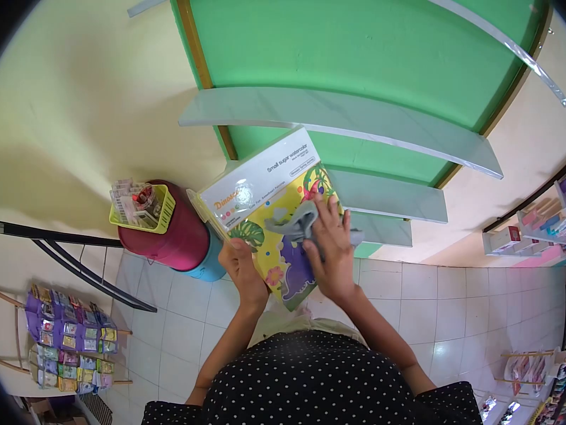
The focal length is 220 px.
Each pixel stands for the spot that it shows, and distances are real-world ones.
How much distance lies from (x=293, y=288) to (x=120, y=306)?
5.429 ft

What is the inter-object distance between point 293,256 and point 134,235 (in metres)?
0.684

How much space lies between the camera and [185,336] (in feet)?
3.694

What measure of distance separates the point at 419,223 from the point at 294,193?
34.98 inches

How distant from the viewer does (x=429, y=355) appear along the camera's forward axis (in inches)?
37.01

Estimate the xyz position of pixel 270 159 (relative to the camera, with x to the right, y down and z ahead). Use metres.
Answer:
(-0.015, -0.062, 0.251)

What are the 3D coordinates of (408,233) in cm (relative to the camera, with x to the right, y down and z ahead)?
(46.1, 7.3, 70.3)

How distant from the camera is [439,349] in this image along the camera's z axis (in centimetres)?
94.4

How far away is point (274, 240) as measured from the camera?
265mm

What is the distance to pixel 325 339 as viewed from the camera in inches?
10.93

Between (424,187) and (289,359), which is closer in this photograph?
(289,359)

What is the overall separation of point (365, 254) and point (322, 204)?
1134 millimetres

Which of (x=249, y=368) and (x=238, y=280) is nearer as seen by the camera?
(x=249, y=368)

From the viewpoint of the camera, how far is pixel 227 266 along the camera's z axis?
0.827 feet

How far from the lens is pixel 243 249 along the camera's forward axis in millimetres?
228

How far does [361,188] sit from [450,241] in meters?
0.706

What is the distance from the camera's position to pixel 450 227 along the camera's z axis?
0.743m

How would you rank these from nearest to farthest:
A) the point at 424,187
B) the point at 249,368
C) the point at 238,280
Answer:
the point at 249,368, the point at 238,280, the point at 424,187

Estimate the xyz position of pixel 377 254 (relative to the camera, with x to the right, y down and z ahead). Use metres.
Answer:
(0.560, 0.249, 1.189)

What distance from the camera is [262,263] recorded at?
0.850ft

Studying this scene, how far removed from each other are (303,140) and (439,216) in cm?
45.3

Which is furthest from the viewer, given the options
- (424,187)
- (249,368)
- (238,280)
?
(424,187)
